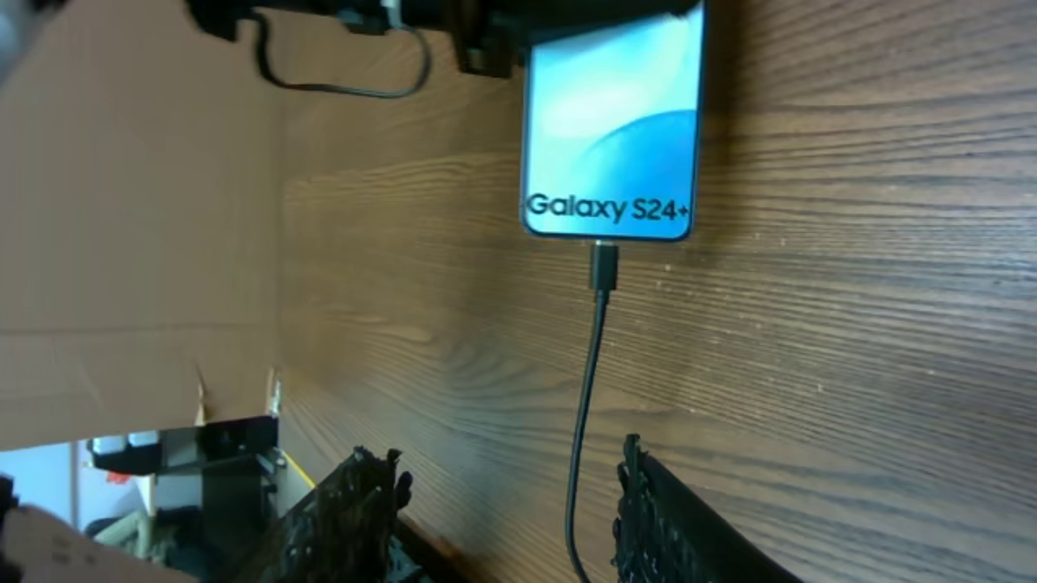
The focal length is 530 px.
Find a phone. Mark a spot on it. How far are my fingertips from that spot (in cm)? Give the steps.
Where the fingertips would meet: at (512, 482), depth: about 9.5 cm
Phone: at (613, 78), depth: about 22.0 cm
Ahead = object depth - fingertip depth = 22.0 - 9.5 = 12.5 cm
Right of the fingertips: about 4.2 cm
Down from the fingertips: about -12.3 cm
Total distance = sqrt(ahead^2 + right^2 + down^2) = sqrt(12.5^2 + 4.2^2 + (-12.3)^2) = 18.0 cm
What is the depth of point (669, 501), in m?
0.073
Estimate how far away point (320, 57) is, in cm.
71.1
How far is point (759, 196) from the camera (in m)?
0.262
